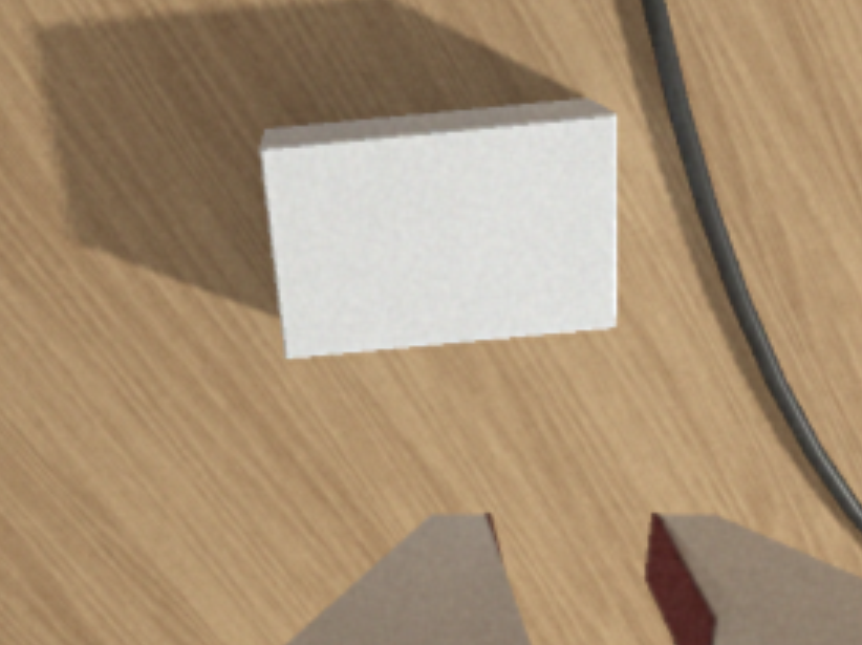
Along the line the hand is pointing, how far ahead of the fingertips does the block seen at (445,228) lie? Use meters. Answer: 0.108 meters
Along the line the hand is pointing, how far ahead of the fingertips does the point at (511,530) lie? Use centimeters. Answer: 13.4 centimeters
